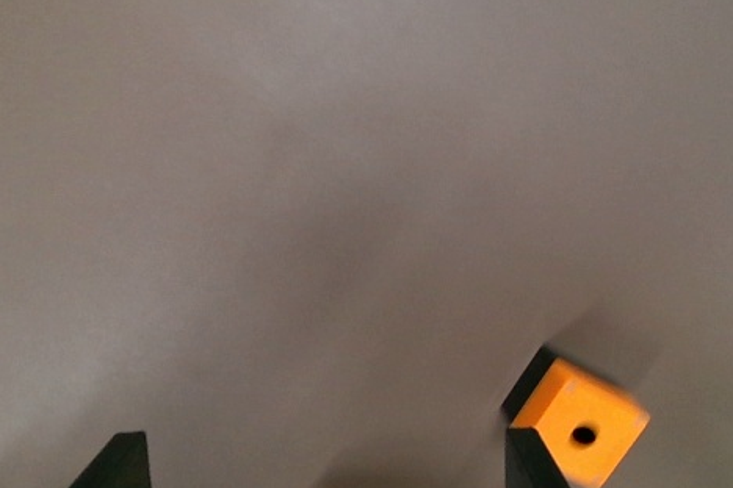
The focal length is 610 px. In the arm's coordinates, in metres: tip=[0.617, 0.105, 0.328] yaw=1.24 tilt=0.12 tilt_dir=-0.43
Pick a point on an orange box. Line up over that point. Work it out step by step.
Orange box: at (580, 423)
Where the gripper would land: (354, 198)
Gap right in the picture ≈ 0.174 m
Gap up in the picture ≈ -0.167 m
Picture right, in the arm's axes = (cos(yaw), sin(yaw)) = (cos(1.24), sin(1.24)) = (0.325, 0.946)
Picture up, in the arm's axes = (-sin(yaw), cos(yaw)) = (-0.946, 0.325)
Move = gap right × picture right + gap up × picture up = 0.174 × (0.325, 0.946) + (-0.167) × (-0.946, 0.325) = (0.215, 0.110) m
Goal = tip + move = (0.617, 0.105) + (0.215, 0.110) = (0.832, 0.215) m
Distance to move = √(0.215² + 0.110²) = 0.242 m
Already lined up (within 0.02 m)? 0.242 ≥ 0.02, so no
